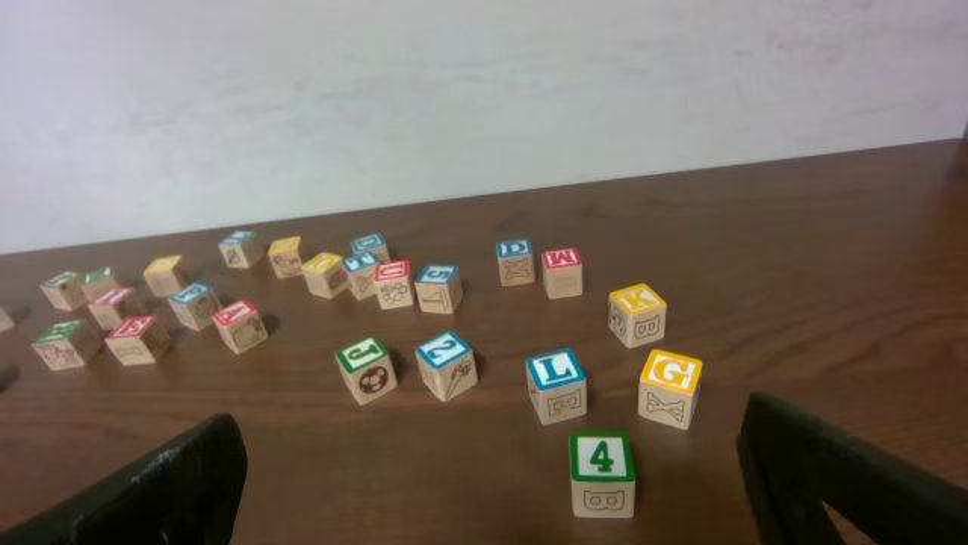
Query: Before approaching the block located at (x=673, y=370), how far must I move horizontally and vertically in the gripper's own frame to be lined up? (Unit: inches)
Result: Right by 4.5 inches, then down by 4.0 inches.
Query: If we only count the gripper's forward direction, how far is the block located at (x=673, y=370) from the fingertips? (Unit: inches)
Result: 6.6 inches.
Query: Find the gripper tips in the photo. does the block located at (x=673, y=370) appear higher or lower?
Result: Higher.
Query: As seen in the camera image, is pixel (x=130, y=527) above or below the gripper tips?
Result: Below.
